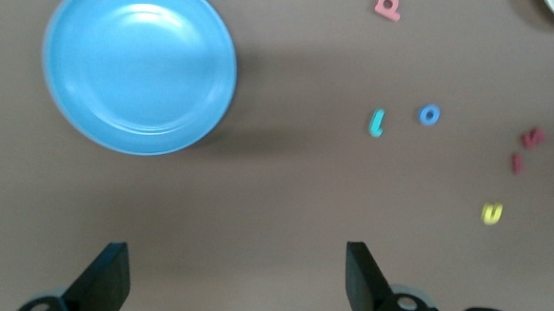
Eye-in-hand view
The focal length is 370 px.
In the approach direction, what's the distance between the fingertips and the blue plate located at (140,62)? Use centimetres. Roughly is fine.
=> 25 cm
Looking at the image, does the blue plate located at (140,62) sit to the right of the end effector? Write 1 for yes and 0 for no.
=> 0
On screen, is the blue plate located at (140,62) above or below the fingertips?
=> above
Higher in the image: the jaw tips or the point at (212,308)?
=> the jaw tips
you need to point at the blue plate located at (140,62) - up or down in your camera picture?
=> up
